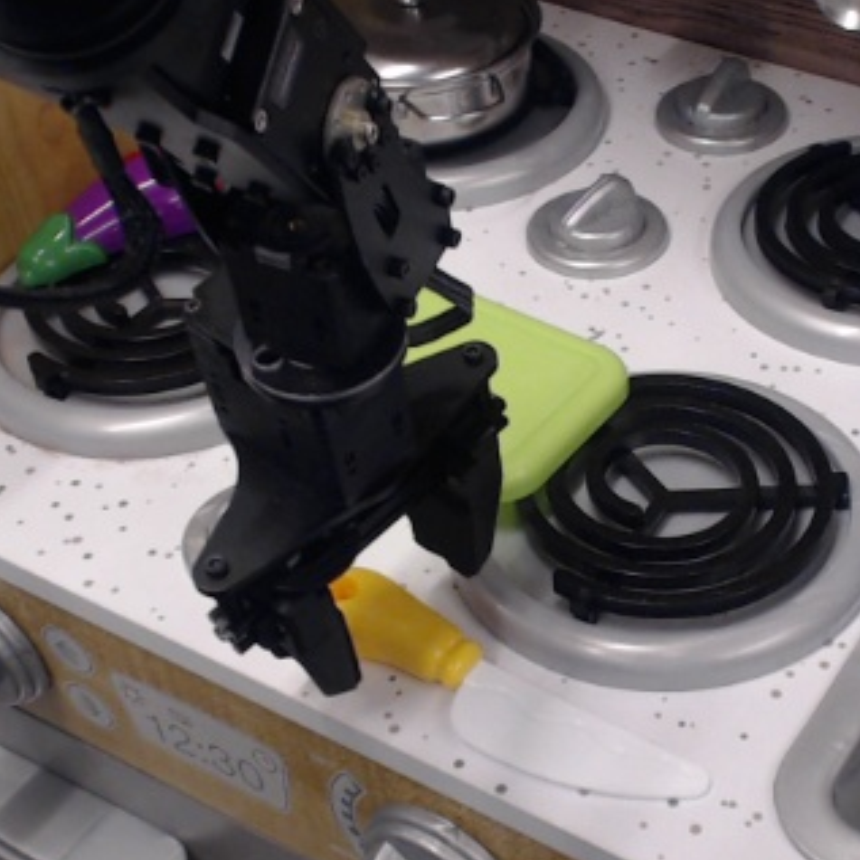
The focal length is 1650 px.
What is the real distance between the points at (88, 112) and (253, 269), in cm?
5.7
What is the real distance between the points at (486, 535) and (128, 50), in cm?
22.9
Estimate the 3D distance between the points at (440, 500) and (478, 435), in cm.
2.9
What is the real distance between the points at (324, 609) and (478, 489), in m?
0.06
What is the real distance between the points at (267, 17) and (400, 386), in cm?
11.7
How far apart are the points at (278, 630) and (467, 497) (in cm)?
6.5
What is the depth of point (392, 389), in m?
0.40
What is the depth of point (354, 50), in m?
0.32
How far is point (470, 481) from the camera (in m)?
0.44
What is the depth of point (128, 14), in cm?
25.0
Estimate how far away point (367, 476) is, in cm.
40.8
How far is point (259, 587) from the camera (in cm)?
40.8
